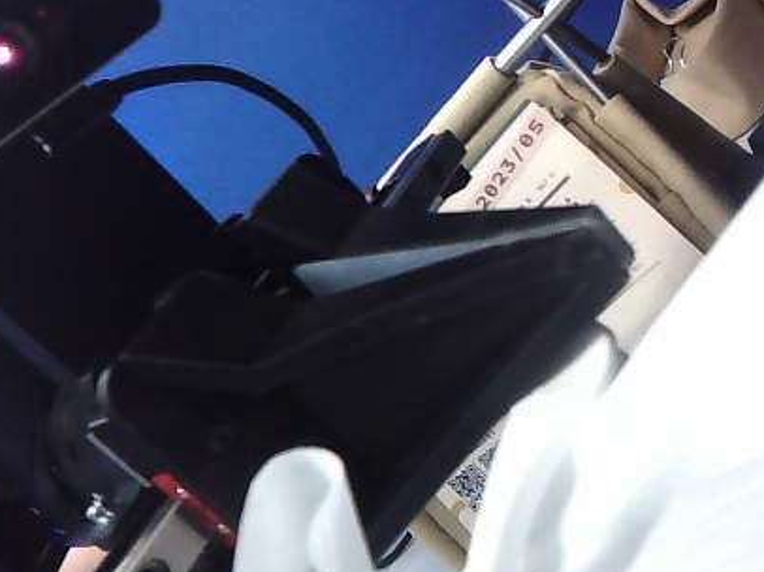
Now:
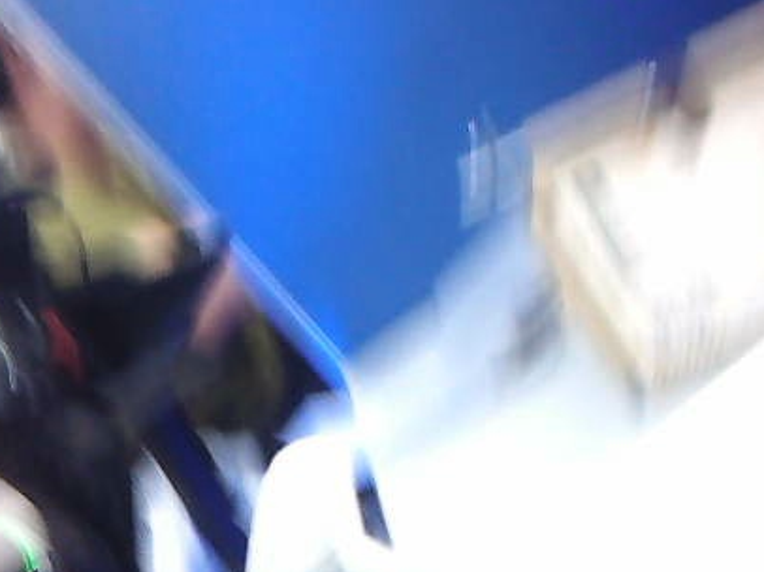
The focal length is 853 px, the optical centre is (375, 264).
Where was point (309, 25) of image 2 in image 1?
hidden
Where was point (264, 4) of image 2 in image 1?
hidden
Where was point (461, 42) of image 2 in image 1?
hidden
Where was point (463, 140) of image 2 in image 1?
hidden
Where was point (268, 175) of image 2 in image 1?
hidden
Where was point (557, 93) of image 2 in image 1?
hidden
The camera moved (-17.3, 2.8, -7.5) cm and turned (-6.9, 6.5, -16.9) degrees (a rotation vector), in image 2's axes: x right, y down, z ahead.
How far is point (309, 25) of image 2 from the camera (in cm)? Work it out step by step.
Match in image 1: hidden, so can't triangulate
Depth by eye: about 60.0 cm
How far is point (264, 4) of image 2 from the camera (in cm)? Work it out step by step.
Match in image 1: hidden, so can't triangulate
Depth by eye: about 59.2 cm
